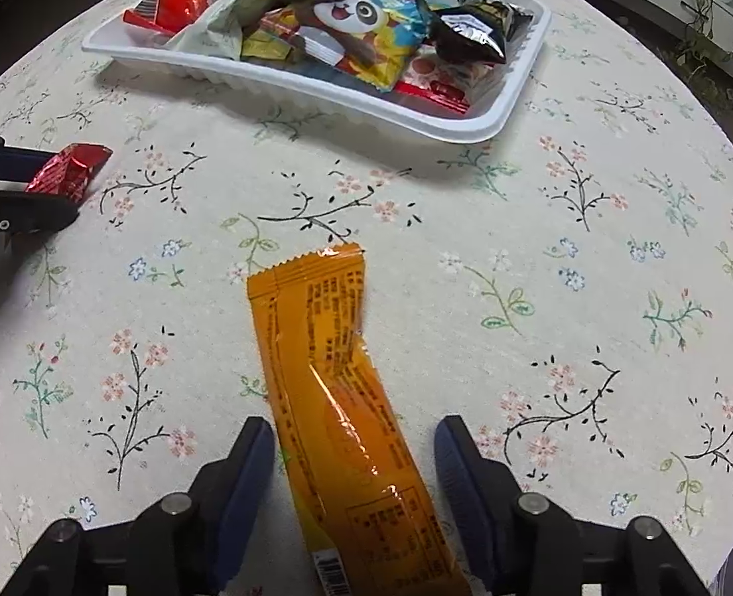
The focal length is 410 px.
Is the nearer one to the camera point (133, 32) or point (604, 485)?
point (604, 485)

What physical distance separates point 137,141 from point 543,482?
238 millimetres

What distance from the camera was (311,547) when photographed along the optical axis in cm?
10.1

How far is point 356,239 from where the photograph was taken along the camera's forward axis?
15.3 cm

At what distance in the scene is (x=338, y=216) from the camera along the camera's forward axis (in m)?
0.157

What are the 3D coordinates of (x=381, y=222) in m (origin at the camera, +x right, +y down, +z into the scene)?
(0.006, -0.029, 0.157)

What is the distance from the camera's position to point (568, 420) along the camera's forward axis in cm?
12.7

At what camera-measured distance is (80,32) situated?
0.258m

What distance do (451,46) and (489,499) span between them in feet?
0.584

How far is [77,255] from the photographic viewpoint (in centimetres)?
14.9

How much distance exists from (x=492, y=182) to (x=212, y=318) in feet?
0.420

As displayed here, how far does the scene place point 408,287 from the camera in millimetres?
146

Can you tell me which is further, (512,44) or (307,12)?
(512,44)

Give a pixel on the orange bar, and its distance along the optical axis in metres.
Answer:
(351, 441), 0.108 metres

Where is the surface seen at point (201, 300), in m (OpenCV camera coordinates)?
(-0.060, 0.001, 0.141)

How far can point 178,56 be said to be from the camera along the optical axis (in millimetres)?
167

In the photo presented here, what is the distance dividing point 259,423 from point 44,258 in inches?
5.47

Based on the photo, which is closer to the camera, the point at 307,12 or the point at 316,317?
the point at 316,317
